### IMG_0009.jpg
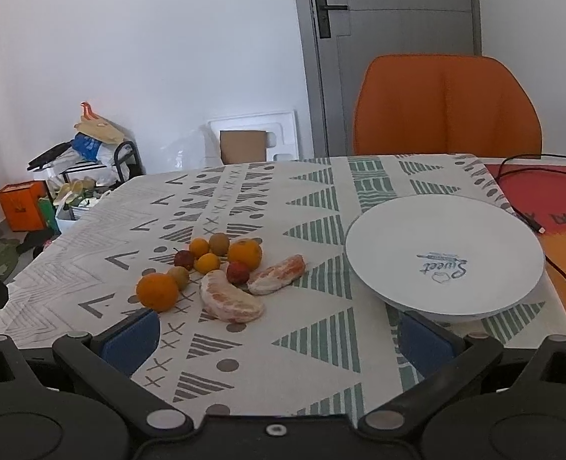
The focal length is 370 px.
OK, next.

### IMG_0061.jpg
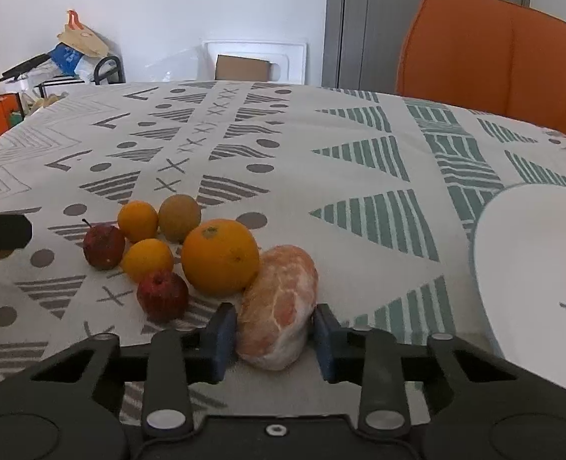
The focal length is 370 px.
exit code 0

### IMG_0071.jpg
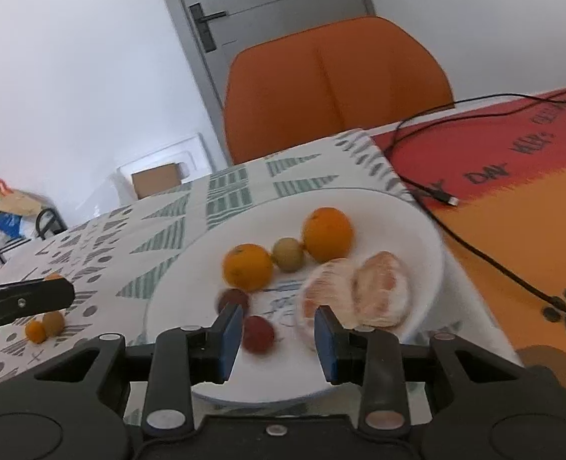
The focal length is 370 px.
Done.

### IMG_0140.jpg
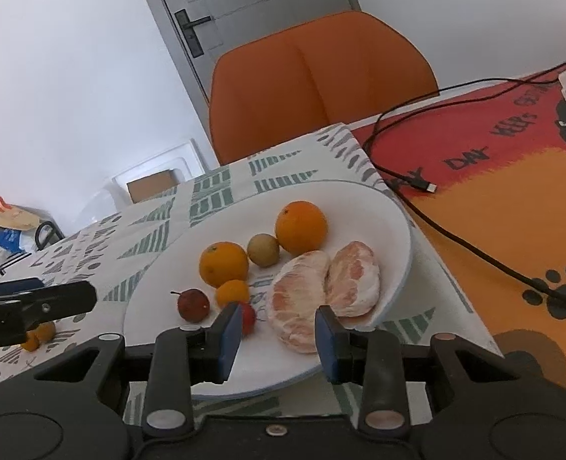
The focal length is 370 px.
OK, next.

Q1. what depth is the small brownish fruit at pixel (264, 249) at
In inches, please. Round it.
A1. 11 inches

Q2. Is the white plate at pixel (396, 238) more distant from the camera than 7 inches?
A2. yes

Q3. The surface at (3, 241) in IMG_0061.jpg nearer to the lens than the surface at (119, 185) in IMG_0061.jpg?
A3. yes

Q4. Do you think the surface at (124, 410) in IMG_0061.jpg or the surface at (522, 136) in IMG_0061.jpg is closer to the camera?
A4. the surface at (124, 410) in IMG_0061.jpg

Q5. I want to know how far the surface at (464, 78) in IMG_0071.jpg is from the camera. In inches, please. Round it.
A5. 40 inches

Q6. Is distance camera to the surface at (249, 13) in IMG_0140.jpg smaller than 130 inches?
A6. yes

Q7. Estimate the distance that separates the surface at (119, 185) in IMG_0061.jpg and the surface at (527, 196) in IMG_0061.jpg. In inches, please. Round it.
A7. 11 inches

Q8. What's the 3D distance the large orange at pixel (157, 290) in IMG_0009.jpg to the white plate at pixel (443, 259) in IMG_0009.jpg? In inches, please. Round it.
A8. 12 inches

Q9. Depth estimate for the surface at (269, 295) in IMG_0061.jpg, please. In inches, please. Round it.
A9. 5 inches

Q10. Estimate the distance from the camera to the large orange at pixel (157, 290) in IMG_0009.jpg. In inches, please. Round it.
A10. 14 inches

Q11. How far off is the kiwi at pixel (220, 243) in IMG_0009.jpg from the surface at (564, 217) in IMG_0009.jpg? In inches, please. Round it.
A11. 19 inches

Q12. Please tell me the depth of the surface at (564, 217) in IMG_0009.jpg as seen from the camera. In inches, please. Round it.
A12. 16 inches

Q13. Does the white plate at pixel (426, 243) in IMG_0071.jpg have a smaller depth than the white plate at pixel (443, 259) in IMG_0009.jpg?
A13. yes

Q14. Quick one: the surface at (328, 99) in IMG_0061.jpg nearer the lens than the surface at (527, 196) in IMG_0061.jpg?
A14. no

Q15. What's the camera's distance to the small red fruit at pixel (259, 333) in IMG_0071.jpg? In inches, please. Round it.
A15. 9 inches

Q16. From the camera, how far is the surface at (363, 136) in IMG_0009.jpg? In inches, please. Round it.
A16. 31 inches

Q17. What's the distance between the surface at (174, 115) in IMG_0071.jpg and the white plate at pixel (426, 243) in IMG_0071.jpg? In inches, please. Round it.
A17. 65 inches

